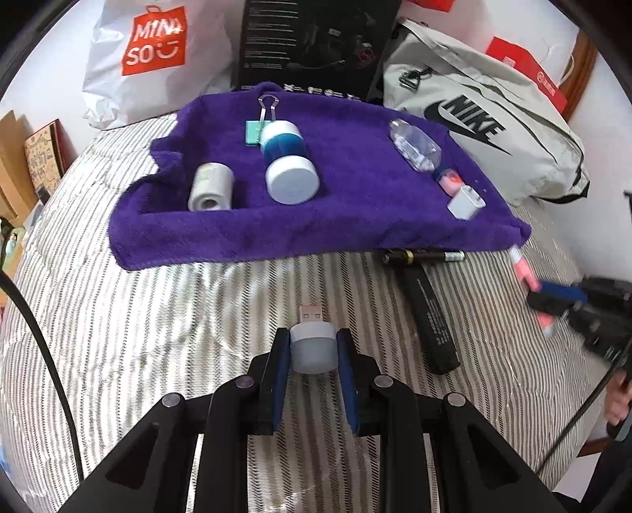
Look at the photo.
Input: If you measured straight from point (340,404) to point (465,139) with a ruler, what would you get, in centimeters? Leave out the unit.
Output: 37.1
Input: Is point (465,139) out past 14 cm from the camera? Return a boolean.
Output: True
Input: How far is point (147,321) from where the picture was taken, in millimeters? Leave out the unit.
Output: 120
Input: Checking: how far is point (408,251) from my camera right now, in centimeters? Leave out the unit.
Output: 15.4
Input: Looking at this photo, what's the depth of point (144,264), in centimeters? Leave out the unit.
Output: 13.0
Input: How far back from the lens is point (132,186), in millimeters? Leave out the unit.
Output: 115
